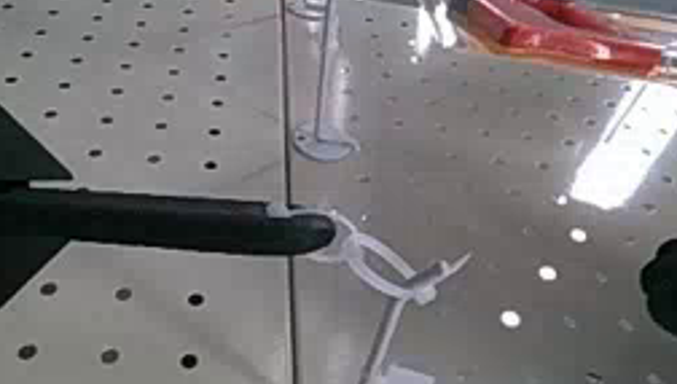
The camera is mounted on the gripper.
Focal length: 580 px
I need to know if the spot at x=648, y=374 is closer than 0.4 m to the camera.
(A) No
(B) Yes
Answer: (B) Yes
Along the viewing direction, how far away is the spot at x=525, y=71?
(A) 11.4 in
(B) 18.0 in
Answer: (B) 18.0 in
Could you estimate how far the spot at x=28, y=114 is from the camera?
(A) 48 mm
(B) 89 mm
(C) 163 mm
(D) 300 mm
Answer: (D) 300 mm
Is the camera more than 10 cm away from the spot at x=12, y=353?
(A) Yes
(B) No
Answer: (A) Yes
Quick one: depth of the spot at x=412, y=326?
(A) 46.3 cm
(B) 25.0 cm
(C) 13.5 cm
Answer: (B) 25.0 cm
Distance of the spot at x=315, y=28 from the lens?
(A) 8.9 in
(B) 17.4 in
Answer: (B) 17.4 in
